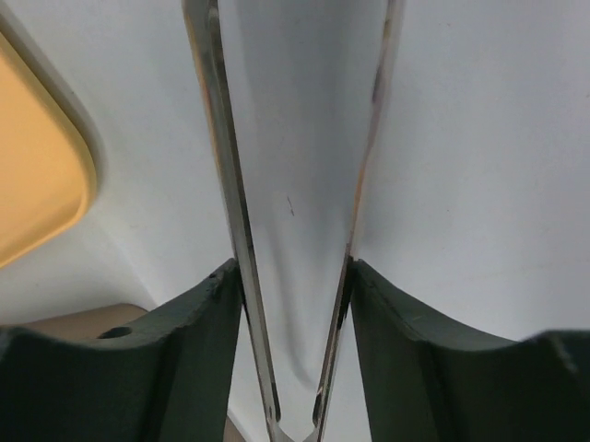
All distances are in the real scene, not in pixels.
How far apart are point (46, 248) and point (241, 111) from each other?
0.146 metres

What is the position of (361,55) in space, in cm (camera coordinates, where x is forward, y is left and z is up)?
(12.2, -2.1, 5.7)

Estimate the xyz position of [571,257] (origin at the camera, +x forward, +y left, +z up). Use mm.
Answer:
(143, -109, -14)

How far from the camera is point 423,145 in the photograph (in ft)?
0.436

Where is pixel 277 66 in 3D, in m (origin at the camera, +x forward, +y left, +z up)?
(0.129, 0.008, 0.056)

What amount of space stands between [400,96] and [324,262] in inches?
3.12

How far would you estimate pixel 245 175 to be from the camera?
15.3 cm

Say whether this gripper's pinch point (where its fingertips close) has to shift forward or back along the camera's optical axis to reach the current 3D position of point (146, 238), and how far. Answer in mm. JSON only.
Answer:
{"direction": "forward", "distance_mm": 33}

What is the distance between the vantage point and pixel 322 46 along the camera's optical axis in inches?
4.84

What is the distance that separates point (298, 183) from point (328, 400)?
14.0 cm

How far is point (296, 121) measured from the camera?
0.451 feet

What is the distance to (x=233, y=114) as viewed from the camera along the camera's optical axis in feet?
0.462

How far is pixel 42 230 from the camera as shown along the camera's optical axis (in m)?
0.187

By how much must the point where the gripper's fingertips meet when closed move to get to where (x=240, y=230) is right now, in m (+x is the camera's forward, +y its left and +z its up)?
(0.017, 0.026, 0.013)

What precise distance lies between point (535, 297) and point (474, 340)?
11.4 centimetres

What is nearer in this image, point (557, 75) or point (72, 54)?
point (557, 75)

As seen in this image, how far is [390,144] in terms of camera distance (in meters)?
0.135

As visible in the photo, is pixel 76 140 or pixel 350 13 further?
pixel 76 140

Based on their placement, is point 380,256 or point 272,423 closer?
point 380,256

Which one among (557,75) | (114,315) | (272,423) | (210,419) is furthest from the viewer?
(272,423)

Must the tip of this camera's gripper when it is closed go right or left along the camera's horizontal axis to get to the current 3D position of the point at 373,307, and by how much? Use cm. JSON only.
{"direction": "right", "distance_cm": 2.1}

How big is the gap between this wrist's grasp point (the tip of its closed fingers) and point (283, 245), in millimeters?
20

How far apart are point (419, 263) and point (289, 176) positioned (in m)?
0.069

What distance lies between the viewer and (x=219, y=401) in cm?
10.3

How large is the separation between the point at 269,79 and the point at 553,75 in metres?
0.094

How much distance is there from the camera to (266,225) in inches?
6.43

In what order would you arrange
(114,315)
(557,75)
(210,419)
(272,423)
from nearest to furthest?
(210,419)
(557,75)
(114,315)
(272,423)
